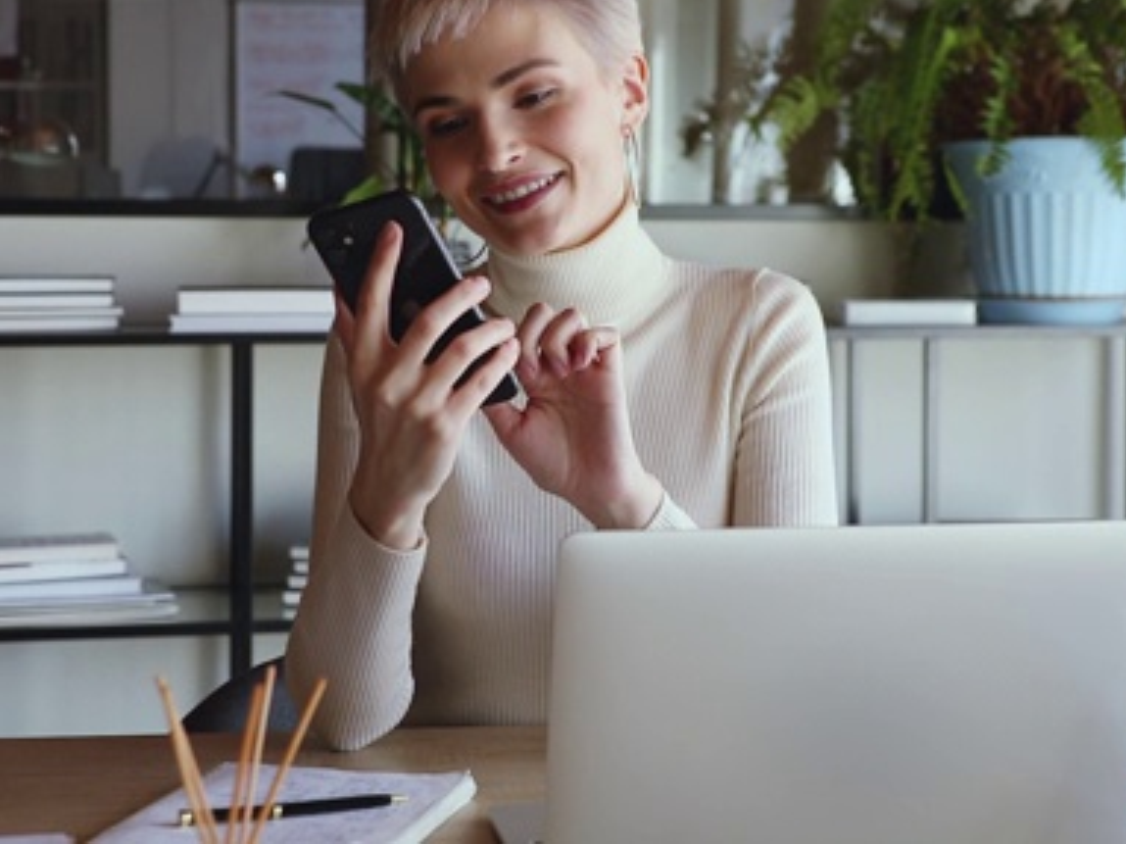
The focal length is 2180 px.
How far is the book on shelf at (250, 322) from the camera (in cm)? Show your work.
Edges: (168, 322), (332, 322)
True span ≈ 25.9 cm
Span in pixels = 332 - 168 = 164 px
Depth = focal length * true span / span in pixels = 2180 * 25.9 / 164 = 344.3 cm
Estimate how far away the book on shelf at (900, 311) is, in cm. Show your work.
Edges: (840, 312), (976, 312)
True span ≈ 22.4 cm
Span in pixels = 976 - 840 = 136 px
Depth = focal length * true span / span in pixels = 2180 * 22.4 / 136 = 359.1 cm
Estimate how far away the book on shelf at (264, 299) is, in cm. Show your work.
Edges: (175, 301), (333, 301)
True span ≈ 25.0 cm
Span in pixels = 333 - 175 = 158 px
Depth = focal length * true span / span in pixels = 2180 * 25.0 / 158 = 344.9 cm
